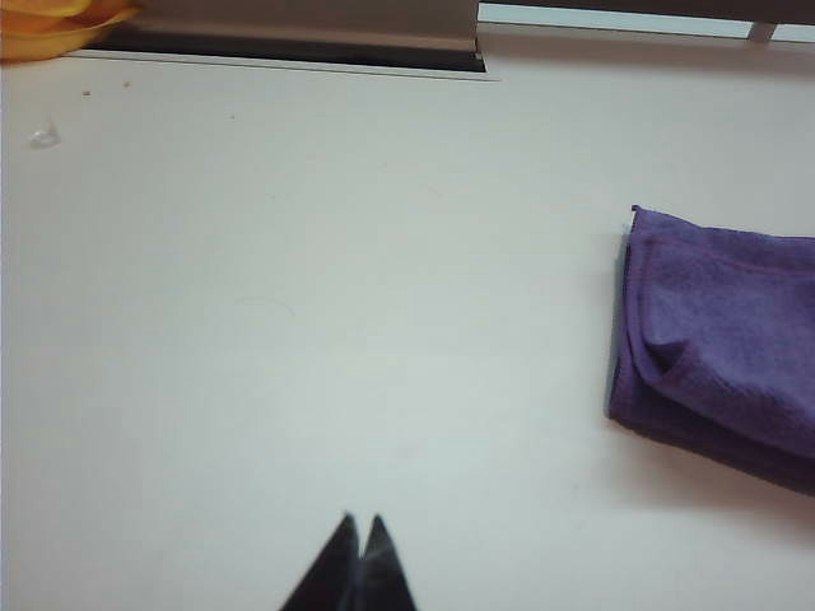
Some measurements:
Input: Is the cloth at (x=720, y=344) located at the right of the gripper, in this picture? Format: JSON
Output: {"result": true}
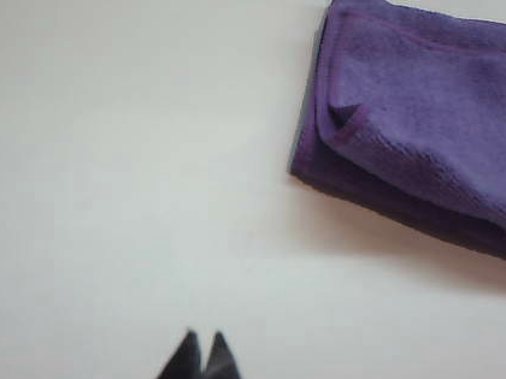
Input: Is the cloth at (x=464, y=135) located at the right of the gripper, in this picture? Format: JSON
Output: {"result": true}
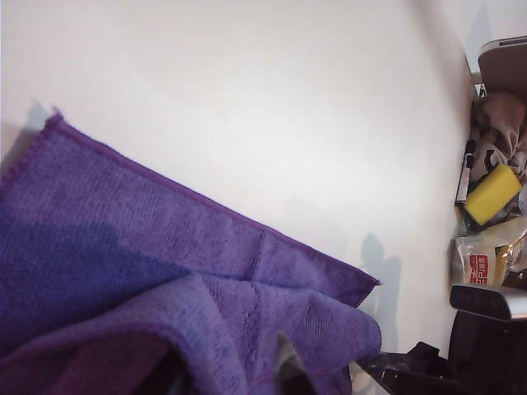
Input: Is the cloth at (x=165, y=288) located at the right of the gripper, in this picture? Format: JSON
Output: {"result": false}
